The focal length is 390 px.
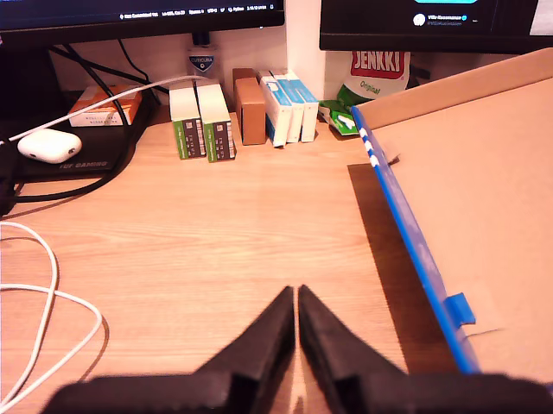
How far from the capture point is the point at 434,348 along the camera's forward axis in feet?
0.830

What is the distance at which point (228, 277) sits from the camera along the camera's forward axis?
12.09 inches

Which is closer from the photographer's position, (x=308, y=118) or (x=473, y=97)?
(x=473, y=97)

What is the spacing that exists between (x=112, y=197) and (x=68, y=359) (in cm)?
19.6

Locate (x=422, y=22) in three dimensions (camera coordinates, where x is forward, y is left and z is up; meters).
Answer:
(0.424, -0.147, 0.208)

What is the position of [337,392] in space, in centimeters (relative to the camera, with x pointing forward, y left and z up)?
(7.2, -0.9, -3.3)

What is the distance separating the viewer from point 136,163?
0.456m

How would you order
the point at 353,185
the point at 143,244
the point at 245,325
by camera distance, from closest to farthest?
the point at 245,325
the point at 143,244
the point at 353,185

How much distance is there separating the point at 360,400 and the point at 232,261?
272 millimetres

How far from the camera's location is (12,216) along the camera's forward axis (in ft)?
1.223

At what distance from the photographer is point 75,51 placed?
0.498 metres

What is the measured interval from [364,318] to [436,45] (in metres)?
0.326

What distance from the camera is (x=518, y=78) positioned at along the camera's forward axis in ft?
1.101

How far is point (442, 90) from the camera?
1.110 feet

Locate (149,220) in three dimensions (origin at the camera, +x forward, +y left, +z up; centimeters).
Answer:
(36.7, 12.8, -0.5)

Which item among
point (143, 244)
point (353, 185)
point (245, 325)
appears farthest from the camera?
point (353, 185)

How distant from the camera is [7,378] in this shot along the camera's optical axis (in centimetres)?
23.7

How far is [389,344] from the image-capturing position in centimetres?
25.6

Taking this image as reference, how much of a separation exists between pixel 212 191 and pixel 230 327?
0.176 m

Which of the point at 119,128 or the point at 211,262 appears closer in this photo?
the point at 211,262

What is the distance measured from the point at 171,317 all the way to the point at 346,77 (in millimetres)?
435

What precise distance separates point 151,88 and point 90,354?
438 millimetres

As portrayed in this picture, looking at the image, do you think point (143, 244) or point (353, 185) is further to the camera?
point (353, 185)
